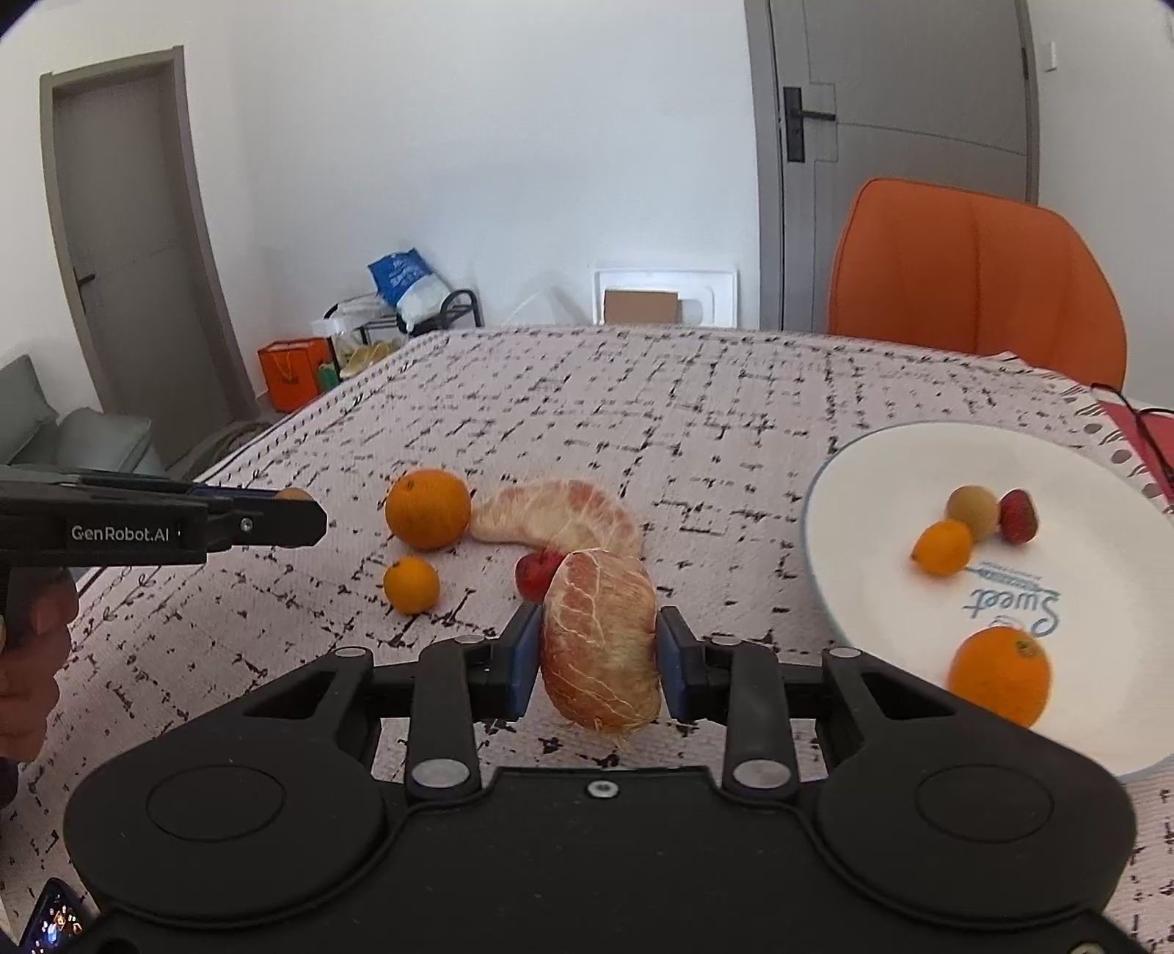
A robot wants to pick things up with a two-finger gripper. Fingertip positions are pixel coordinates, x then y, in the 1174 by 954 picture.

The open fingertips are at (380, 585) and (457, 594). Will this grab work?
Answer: Yes

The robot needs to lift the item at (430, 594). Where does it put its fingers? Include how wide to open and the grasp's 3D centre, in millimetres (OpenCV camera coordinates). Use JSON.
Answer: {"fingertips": [[365, 614], [465, 575]], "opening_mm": 49, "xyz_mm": [-82, 49, 228]}

